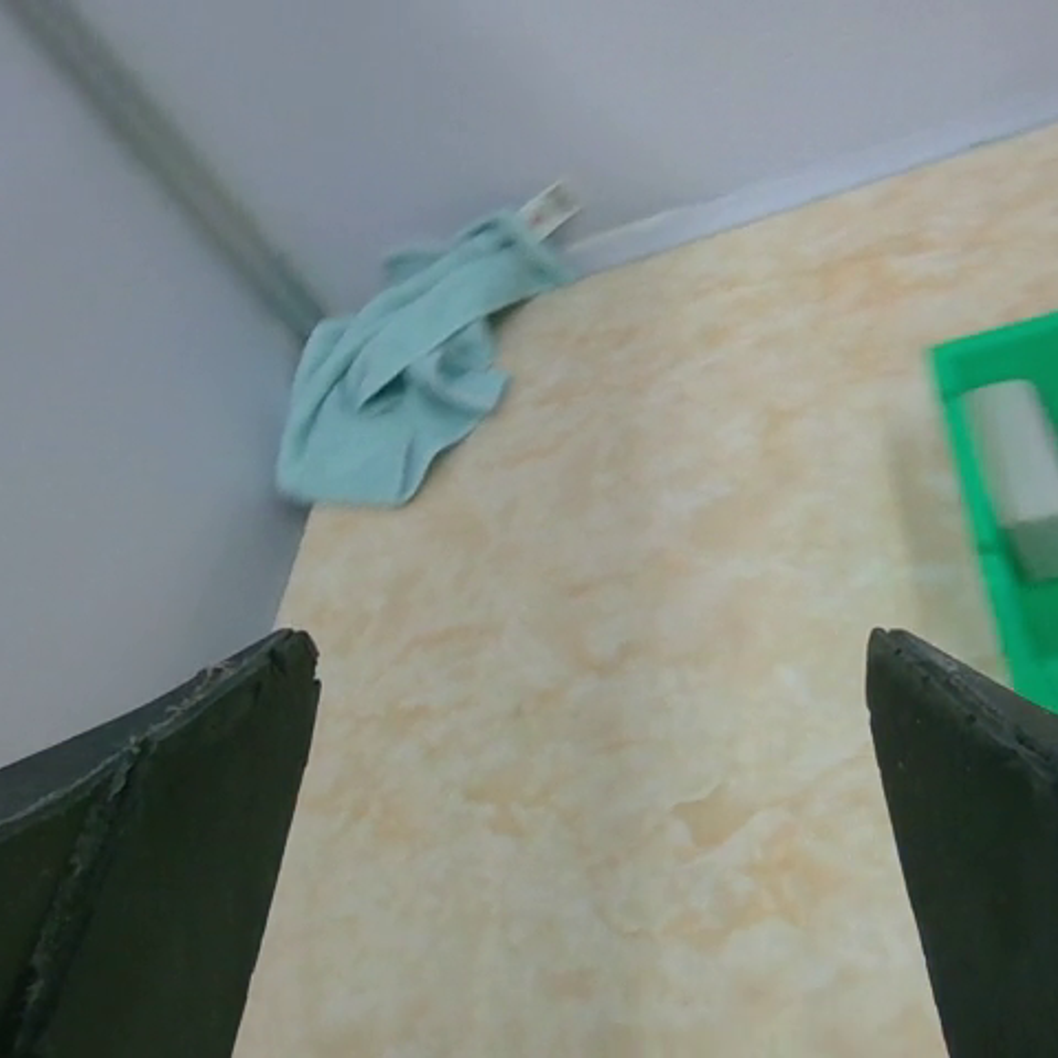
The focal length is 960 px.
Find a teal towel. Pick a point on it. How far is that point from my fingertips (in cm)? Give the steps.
Where the fingertips would meet: pixel (588, 653), depth ≈ 14.9 cm
Teal towel: pixel (400, 384), depth ≈ 73.9 cm
Forward = object depth − fingertip depth = 73.9 − 14.9 = 59.0 cm
Right of the fingertips ≈ -14.6 cm
Down from the fingertips ≈ -13.2 cm
Distance = √(forward² + right² + down²) = √(59.0² + (-14.6)² + (-13.2)²) = 62.2 cm
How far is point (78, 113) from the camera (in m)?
0.663
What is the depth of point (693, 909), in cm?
42.4
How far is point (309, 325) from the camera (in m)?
0.843
